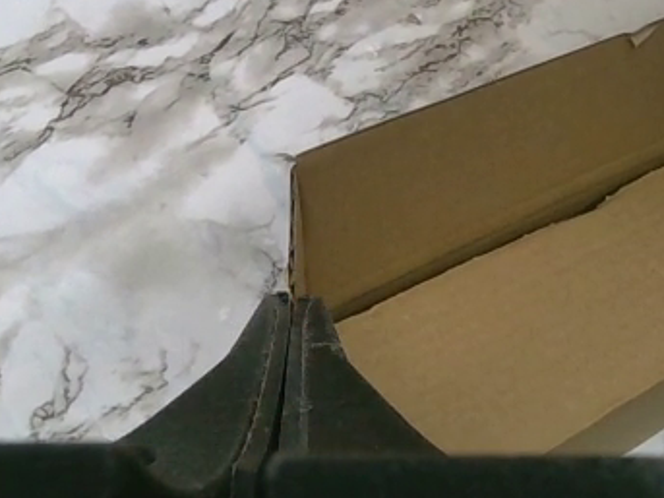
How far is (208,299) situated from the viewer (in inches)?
10.85

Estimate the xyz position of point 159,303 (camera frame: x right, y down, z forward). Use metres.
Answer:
(-0.062, 0.019, 0.272)

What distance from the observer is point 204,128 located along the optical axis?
0.979 feet

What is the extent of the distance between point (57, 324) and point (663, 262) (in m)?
0.19

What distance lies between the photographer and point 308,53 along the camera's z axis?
31.9 cm

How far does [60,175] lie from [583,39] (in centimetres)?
23.9

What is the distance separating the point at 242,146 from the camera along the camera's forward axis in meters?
0.30

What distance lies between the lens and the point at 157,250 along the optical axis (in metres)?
0.28

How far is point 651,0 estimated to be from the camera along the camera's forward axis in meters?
0.36

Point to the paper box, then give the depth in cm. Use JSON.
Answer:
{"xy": [633, 280], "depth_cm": 19.3}

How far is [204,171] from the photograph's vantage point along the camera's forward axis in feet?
0.96

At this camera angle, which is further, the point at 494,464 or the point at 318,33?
the point at 318,33

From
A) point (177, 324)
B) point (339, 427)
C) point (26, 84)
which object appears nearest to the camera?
point (339, 427)

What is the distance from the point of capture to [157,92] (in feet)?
0.98

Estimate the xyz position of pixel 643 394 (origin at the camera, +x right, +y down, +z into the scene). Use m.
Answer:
(0.073, 0.034, 0.178)

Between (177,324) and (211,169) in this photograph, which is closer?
(177,324)

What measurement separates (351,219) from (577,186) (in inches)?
2.70

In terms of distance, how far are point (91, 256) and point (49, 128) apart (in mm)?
55
